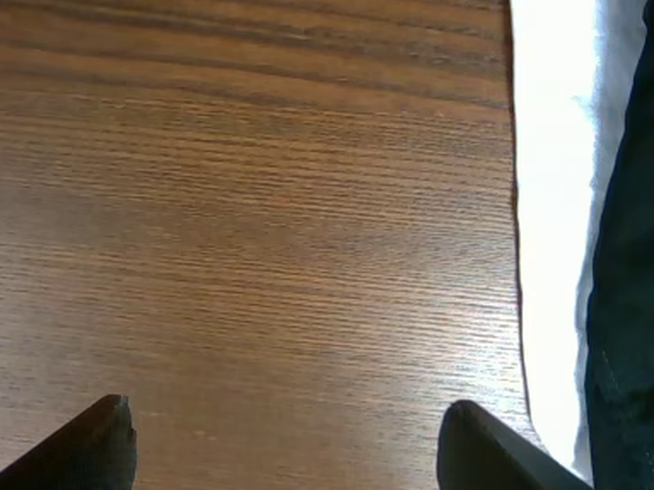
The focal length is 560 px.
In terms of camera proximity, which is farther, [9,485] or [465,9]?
[465,9]

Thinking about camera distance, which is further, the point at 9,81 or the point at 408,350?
the point at 408,350

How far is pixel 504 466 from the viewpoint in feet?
0.235

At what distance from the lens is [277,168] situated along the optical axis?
19.0 centimetres

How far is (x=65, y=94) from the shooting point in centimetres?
17.9

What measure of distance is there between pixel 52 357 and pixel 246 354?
79 mm

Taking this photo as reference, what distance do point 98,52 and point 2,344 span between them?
124 mm

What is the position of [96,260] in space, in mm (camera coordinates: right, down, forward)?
(-86, 6, 201)

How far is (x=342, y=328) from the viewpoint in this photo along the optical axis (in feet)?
0.700

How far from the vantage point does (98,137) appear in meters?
0.184

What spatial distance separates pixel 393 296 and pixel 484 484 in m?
0.130

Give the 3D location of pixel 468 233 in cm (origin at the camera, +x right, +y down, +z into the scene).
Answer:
(5.0, -0.4, 19.9)

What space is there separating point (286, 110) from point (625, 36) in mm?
106

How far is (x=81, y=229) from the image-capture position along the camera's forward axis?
19.7cm

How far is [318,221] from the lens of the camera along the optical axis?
0.646 ft

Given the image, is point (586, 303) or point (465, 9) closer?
point (465, 9)

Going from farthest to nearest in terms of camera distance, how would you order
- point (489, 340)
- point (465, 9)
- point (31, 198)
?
1. point (489, 340)
2. point (31, 198)
3. point (465, 9)

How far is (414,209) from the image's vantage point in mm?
196

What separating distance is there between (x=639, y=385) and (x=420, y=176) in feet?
0.357

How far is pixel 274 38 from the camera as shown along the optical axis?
17.4 centimetres

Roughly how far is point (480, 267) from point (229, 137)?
0.100 m

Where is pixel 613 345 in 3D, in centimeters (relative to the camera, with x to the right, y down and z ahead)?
(10.1, 3.5, 20.4)

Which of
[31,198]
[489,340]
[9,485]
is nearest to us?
[9,485]
